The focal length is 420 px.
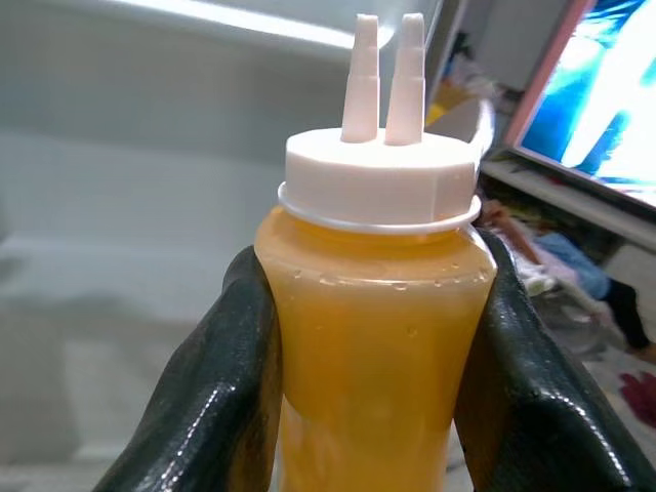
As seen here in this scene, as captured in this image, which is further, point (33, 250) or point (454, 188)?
point (33, 250)

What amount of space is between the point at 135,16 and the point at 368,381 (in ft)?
0.796

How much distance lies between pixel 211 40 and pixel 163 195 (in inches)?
4.73

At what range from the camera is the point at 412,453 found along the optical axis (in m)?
0.077

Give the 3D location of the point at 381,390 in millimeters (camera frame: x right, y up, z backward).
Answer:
(9, -25, -69)

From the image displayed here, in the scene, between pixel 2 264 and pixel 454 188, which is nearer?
pixel 454 188

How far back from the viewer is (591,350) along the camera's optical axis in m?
1.345

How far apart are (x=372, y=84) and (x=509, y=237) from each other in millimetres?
1235

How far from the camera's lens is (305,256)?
66 millimetres

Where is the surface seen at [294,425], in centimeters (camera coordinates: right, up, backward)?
(-0.6, -3.5, -7.8)

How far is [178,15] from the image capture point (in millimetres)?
229

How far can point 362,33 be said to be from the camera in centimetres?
6.4

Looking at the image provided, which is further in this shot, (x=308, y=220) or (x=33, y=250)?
(x=33, y=250)

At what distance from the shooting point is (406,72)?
66 millimetres

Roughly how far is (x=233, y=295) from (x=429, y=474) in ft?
0.175

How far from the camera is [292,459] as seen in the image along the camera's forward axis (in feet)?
0.267

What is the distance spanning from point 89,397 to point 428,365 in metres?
0.501

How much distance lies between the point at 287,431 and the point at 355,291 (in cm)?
3.7

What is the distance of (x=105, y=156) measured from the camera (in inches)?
11.35

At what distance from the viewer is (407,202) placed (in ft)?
0.201

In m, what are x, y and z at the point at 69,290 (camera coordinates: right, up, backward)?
(-0.196, -0.037, -0.312)
